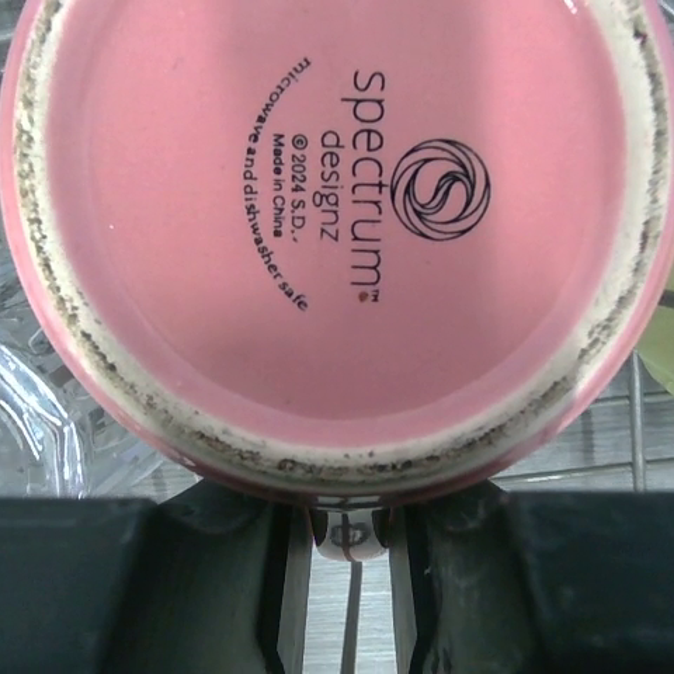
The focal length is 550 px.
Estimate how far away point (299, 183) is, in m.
0.077
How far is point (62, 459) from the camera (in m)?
0.107
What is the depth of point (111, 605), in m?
0.030
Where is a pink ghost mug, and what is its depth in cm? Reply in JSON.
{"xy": [344, 246], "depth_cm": 7.7}
